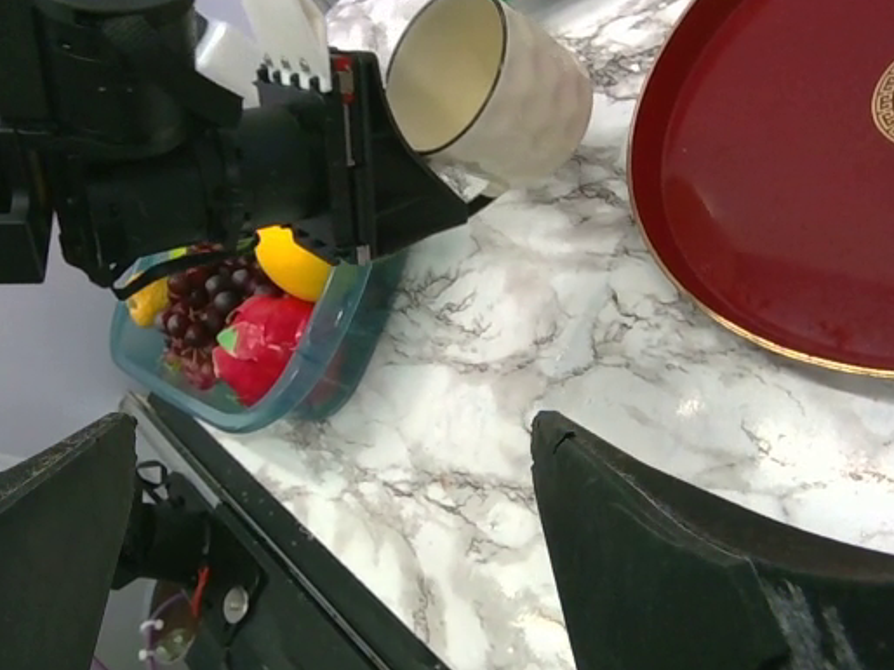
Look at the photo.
Which way must the camera pan, right or left, for the red plate located at (769,152) to arrive at the middle of the frame? -> right
If the left half of the photo were blacked out, could you still see the part of the red plate located at (769,152)? -> yes
